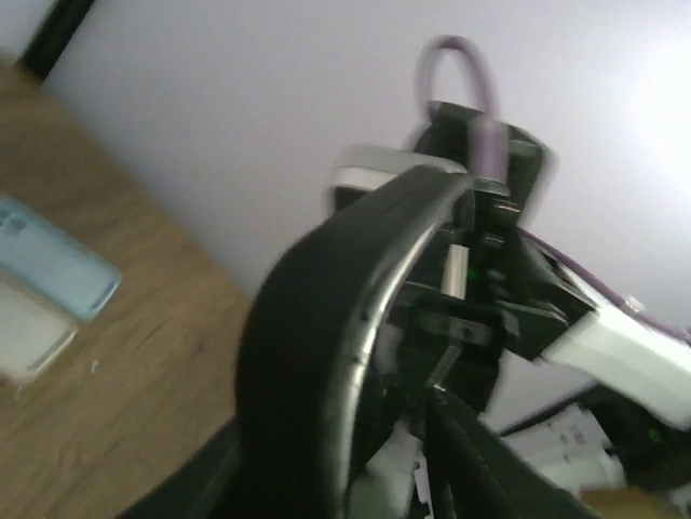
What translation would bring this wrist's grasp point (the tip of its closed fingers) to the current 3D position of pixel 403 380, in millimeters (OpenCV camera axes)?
(19, 9, 62)

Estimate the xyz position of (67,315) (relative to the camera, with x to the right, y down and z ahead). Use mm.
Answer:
(-295, 54, 437)

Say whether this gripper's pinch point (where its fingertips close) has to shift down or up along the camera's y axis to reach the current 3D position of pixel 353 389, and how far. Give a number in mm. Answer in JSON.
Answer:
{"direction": "up", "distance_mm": 18}

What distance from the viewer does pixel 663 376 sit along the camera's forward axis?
1.068 feet

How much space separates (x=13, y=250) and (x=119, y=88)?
14.33 inches

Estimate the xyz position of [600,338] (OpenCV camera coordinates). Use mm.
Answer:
(174, 52, 291)

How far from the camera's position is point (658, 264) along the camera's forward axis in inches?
25.23

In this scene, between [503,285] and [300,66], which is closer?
[503,285]

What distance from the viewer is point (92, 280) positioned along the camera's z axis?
0.485 metres

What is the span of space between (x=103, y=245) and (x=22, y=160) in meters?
0.142

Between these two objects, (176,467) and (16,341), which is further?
(16,341)

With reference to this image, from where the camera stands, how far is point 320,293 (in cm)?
5.8

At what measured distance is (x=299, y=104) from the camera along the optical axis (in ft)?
2.117

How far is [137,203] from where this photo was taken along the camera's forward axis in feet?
2.083

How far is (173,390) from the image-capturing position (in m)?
0.481

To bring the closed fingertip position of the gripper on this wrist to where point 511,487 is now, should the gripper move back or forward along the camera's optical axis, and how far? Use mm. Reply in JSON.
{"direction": "back", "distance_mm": 39}

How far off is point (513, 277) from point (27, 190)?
1.797 feet

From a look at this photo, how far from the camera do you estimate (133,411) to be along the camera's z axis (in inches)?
16.92

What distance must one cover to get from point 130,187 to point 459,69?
1.703 ft

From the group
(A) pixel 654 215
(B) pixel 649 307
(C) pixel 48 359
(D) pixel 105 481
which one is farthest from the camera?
(B) pixel 649 307

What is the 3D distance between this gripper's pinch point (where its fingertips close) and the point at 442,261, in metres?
0.097

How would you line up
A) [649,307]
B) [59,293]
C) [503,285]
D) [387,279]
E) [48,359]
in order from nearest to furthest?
[387,279], [503,285], [48,359], [59,293], [649,307]

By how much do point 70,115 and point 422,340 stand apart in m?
0.787

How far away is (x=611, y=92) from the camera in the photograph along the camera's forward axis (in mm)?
569

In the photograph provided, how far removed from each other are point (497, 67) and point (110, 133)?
2.044 ft

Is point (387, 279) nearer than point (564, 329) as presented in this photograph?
Yes

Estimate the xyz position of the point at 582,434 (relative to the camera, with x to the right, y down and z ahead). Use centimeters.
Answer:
(22.9, 16.8, 41.2)
